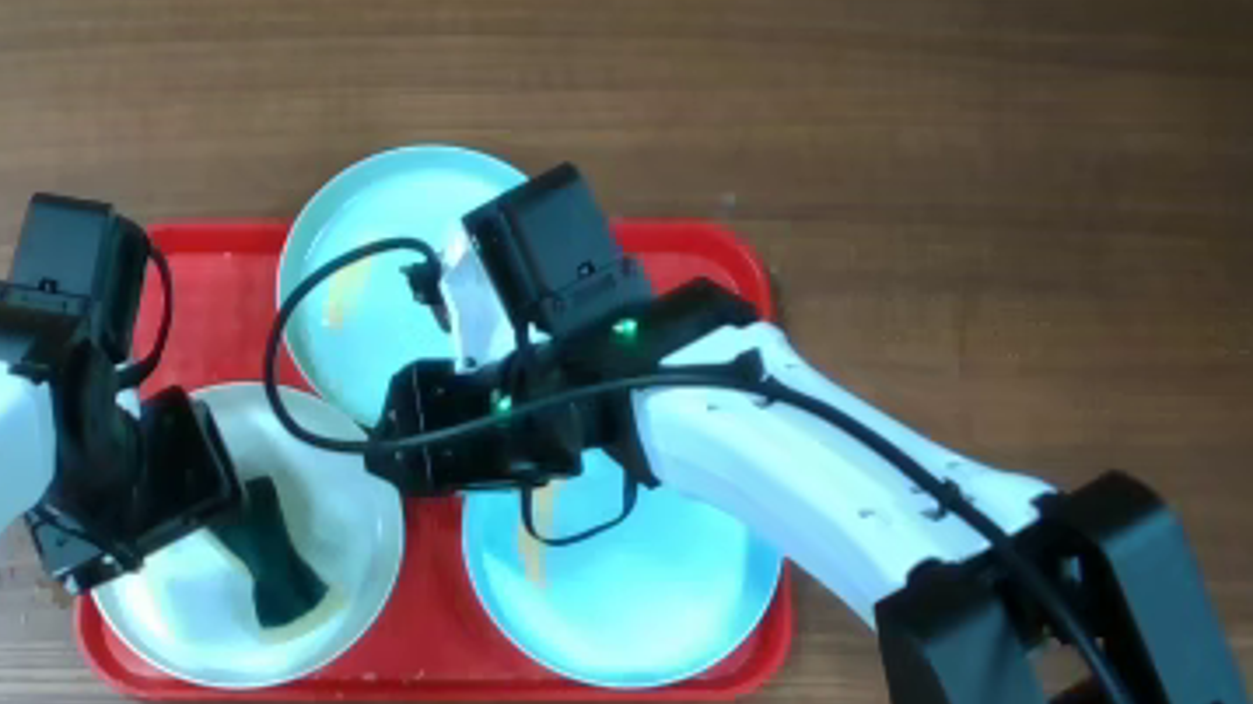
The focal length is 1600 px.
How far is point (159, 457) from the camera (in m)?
0.78
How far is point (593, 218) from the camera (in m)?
0.71
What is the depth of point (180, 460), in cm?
79.0
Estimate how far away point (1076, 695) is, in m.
0.51
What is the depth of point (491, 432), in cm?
78.9
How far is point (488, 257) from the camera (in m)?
0.74
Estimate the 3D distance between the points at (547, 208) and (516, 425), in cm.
11.5
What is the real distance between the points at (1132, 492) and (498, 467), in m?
0.37
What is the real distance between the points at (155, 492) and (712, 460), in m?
0.29
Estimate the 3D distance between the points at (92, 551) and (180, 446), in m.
0.07
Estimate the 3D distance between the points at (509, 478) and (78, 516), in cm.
21.8
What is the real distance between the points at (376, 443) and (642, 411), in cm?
26.1
